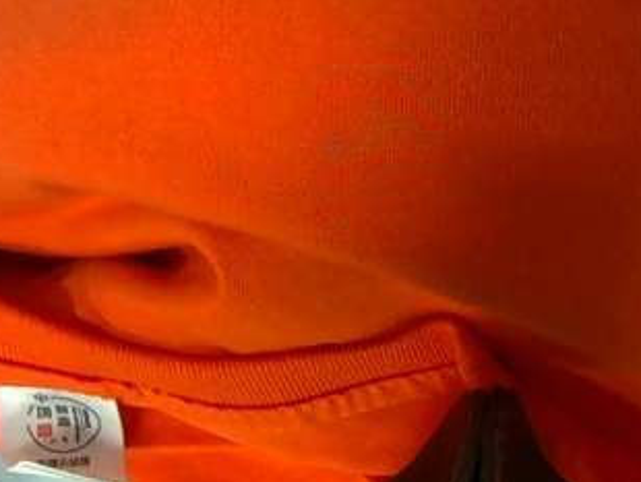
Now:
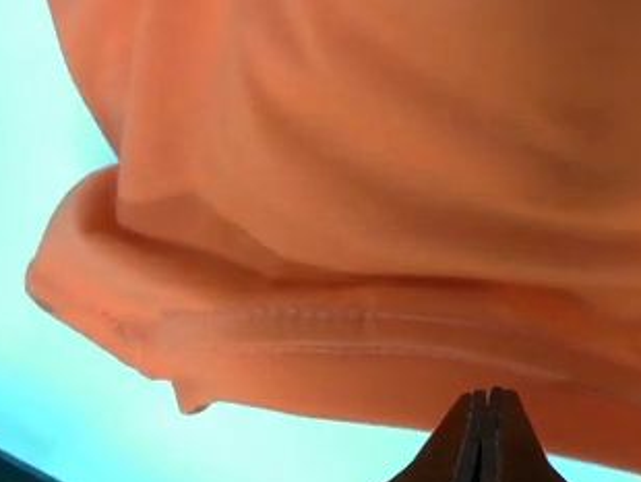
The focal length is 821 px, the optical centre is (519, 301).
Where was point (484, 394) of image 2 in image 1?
on the gripper
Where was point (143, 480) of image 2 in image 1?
out of view
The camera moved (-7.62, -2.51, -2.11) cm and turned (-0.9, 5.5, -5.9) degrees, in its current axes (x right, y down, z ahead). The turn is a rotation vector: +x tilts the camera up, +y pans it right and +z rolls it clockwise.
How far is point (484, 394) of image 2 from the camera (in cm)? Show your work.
Same point in image 1: it moves with the camera, so can't triangulate
Depth: about 14.3 cm
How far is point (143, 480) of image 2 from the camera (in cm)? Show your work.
Same point in image 1: out of view, so can't triangulate
Depth: about 37.9 cm
